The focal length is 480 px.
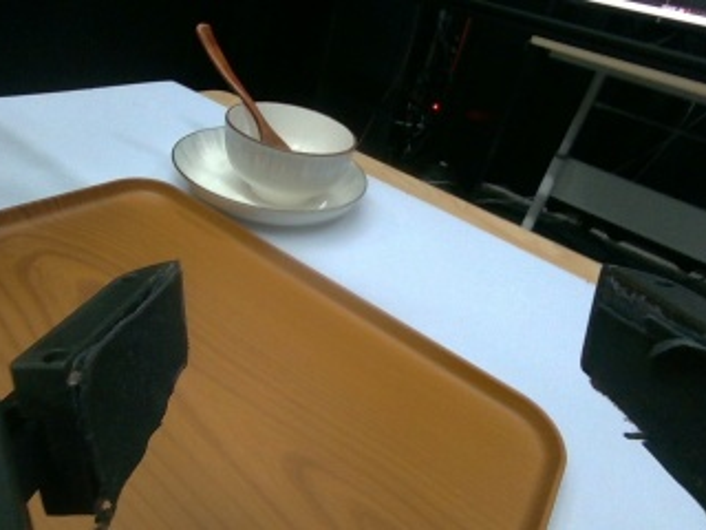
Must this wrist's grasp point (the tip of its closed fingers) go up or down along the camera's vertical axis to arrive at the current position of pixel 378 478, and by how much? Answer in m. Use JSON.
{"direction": "down", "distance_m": 0.098}

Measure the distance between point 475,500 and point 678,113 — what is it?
6.128 ft

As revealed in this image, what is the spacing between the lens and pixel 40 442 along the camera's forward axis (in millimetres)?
62

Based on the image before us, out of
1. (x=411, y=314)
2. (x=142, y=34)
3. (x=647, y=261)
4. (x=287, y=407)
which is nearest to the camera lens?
(x=287, y=407)

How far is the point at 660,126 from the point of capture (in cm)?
167.6

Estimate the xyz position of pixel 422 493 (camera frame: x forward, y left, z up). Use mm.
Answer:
(234, -34, -111)

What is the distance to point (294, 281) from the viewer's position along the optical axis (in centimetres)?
34.9

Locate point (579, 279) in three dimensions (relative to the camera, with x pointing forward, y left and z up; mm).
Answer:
(464, -216, -14)

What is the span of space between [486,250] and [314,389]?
0.857 ft

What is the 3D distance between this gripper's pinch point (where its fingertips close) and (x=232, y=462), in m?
0.153

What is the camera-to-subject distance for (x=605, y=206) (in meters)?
1.710

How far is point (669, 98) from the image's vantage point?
1.654 metres

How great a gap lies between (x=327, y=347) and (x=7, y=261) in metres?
0.211

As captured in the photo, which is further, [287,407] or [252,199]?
[252,199]

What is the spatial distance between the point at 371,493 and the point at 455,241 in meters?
0.287

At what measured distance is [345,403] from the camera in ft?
0.882

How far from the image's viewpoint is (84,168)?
41.7 centimetres

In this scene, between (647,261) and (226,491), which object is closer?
(226,491)

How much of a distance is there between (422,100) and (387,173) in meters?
1.616

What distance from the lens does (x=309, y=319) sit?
320mm

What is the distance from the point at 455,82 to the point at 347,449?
217.9cm

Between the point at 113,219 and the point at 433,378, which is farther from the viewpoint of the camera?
the point at 113,219

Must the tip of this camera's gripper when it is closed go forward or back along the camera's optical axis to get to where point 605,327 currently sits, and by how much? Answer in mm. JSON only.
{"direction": "back", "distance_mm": 28}

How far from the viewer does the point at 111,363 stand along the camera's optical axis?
67 millimetres

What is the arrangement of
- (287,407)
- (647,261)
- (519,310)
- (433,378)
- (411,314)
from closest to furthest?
1. (287,407)
2. (433,378)
3. (411,314)
4. (519,310)
5. (647,261)

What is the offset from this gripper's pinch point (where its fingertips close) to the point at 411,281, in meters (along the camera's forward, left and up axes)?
(0.277, -0.042, -0.007)

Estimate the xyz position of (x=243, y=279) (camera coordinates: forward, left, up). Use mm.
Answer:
(339, 78, -10)
